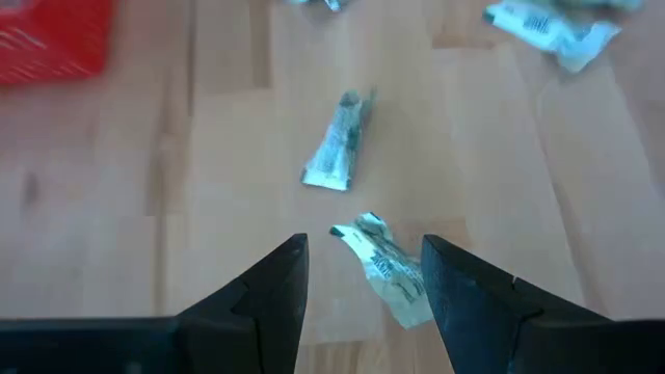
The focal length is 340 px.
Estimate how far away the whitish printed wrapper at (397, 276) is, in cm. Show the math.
Real span ≈ 5.1 cm
Edge pixels: (355, 221), (429, 319)
Span in pixels = sqrt((429 - 355)^2 + (319 - 221)^2) = 123 px
Depth = focal length * real span / span in pixels = 340 * 5.1 / 123 = 14.1 cm
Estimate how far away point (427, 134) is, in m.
0.167
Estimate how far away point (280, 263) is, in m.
0.082
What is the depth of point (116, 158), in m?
0.173
